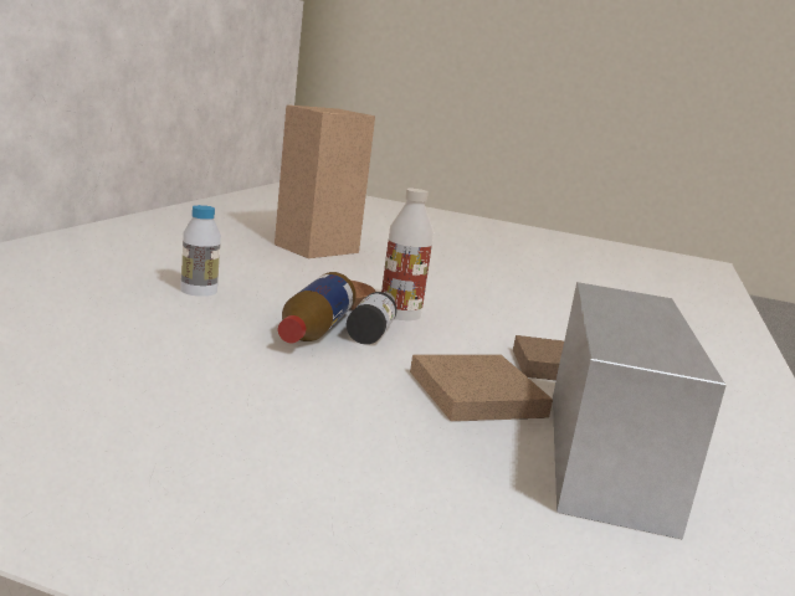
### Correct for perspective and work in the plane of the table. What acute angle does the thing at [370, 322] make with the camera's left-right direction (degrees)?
approximately 78°

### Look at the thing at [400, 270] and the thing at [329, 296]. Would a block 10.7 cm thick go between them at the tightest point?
no

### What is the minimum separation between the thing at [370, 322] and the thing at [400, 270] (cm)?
approximately 0.8 cm

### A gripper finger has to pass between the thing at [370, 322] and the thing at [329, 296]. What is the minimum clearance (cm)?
approximately 1.3 cm

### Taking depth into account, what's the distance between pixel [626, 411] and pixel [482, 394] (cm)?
approximately 21.4 cm

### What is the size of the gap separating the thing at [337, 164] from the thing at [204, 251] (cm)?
approximately 25.6 cm

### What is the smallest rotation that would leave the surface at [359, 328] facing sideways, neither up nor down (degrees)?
approximately 0°

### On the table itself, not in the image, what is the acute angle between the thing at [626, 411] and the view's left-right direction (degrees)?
approximately 79°

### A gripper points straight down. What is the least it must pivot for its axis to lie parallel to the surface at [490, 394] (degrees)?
approximately 89°

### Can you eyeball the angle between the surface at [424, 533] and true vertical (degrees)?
approximately 90°

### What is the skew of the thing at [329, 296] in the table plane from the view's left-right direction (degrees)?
approximately 77°

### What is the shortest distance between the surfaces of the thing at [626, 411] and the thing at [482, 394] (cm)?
approximately 0.4 cm

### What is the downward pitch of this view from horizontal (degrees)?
approximately 17°

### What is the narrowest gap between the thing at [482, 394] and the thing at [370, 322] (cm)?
approximately 7.7 cm

